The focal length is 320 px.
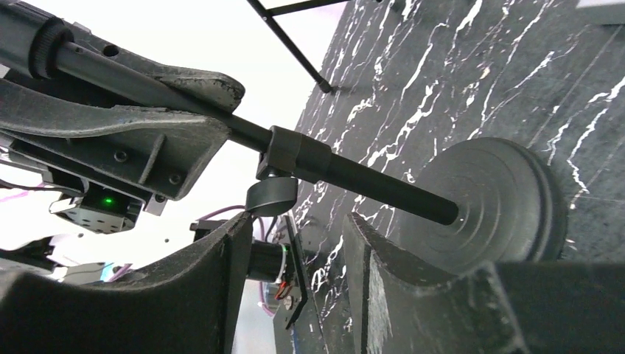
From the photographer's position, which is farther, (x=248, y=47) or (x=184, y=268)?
(x=248, y=47)

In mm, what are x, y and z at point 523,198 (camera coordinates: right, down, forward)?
(124, 11, 186)

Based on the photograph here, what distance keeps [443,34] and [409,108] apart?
2.91 inches

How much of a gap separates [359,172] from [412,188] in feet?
0.130

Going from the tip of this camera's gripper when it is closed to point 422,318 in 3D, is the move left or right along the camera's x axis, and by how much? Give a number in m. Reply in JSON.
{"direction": "right", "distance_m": 0.026}

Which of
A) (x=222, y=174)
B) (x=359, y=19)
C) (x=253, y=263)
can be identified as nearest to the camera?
(x=253, y=263)

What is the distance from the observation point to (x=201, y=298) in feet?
0.261

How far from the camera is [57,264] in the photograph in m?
0.435

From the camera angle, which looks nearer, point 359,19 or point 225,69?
point 359,19

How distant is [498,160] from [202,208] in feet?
2.329

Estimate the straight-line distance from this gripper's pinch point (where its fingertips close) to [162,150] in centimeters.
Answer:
7.7

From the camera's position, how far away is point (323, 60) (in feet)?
2.087

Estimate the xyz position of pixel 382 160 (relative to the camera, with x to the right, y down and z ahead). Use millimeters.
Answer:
(73, -21, 339)

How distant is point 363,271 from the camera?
94 millimetres

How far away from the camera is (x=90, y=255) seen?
1.426 ft

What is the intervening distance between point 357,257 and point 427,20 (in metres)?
0.314

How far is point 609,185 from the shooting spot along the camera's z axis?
0.492ft

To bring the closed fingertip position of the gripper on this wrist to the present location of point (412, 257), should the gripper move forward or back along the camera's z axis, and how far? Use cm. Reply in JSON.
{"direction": "back", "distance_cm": 5.8}

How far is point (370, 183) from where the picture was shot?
175 millimetres

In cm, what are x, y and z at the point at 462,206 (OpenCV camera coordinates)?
(10.6, 1.9, 22.7)

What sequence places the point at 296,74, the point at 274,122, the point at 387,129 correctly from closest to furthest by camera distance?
the point at 387,129, the point at 296,74, the point at 274,122

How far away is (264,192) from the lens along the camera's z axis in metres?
0.142

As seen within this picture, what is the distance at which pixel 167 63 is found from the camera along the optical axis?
59.9 cm

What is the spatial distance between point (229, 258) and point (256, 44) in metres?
0.588

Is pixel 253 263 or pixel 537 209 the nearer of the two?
pixel 537 209

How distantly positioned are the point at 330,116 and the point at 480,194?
334mm

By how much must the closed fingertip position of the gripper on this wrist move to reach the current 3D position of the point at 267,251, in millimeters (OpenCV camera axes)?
(-62, 89, 334)
